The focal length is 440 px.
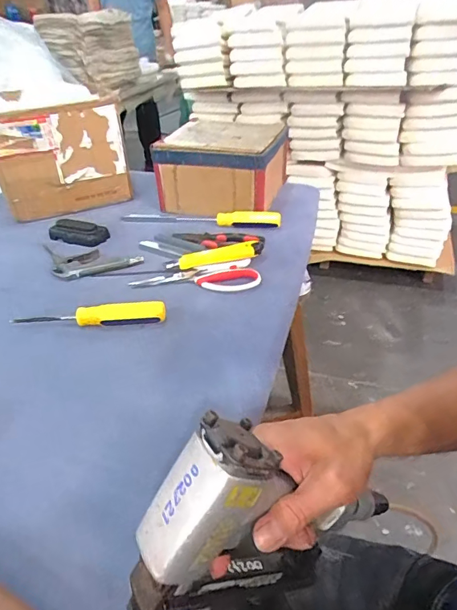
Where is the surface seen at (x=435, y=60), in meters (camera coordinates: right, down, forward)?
(0.660, -0.780, 1.399)

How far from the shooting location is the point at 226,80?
1.624 meters

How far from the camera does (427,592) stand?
47.9 centimetres

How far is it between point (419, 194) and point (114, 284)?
146.5 cm

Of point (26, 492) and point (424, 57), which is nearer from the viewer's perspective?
point (26, 492)

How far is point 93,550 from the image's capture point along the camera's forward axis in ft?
1.113

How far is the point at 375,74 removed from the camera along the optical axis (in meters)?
1.474

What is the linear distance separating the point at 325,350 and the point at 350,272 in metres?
0.562

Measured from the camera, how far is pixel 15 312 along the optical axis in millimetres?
607

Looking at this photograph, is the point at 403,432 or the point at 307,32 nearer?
the point at 403,432

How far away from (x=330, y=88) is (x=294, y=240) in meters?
1.048

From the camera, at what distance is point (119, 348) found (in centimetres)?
54.7

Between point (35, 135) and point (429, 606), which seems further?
point (35, 135)

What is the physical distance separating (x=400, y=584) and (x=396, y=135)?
4.927ft

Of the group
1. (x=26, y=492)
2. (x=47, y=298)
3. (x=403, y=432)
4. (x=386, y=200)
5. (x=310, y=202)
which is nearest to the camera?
(x=403, y=432)

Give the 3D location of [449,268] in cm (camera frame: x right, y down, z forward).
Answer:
(93.3, -15.3, 185.1)

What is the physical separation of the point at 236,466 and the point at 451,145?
5.381 ft

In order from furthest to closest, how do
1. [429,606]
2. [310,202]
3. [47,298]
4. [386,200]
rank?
[386,200] > [310,202] > [47,298] > [429,606]

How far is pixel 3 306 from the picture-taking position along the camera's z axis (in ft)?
2.036

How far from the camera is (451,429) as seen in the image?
36.0 cm

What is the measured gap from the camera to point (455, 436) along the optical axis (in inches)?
14.36

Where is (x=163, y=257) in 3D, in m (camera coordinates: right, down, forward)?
(-0.105, -0.076, 0.708)

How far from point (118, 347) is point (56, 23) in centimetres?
188.7
